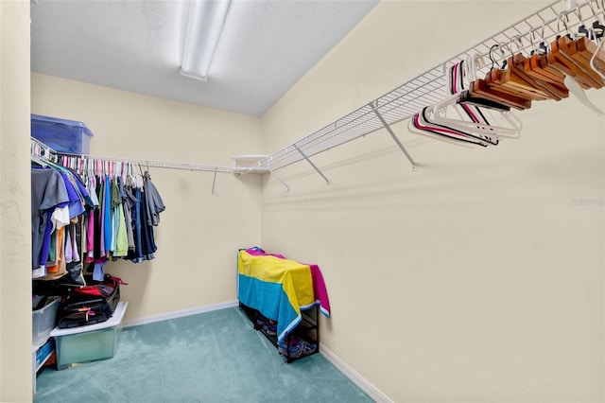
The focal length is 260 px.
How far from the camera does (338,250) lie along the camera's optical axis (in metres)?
2.04

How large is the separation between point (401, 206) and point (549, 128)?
736 mm

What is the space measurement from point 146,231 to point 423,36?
278cm

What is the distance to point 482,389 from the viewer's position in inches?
46.1

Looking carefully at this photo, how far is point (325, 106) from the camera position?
2242 mm

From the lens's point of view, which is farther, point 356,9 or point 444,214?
point 356,9

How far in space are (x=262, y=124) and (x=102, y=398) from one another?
3.13 m

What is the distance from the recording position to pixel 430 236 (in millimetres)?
1384

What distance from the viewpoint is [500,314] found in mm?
1112

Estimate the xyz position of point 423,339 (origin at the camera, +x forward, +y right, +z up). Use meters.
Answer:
(1.42, 0.67, -0.77)

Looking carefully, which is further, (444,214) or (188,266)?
(188,266)

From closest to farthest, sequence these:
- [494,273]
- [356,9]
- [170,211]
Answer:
[494,273]
[356,9]
[170,211]

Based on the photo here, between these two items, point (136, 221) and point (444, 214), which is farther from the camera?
point (136, 221)

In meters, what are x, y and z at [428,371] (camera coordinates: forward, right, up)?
(1.39, 0.69, -0.92)

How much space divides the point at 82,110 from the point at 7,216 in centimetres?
256

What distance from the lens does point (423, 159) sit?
142 centimetres

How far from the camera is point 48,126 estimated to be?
2248 millimetres

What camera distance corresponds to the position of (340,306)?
2.02 metres

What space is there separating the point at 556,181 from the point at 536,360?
708 mm

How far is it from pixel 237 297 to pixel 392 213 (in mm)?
2541

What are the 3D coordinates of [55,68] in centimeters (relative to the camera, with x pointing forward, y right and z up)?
(240, -232, 125)

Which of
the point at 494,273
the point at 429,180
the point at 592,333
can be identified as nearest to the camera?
the point at 592,333

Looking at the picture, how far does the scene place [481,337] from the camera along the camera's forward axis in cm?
117
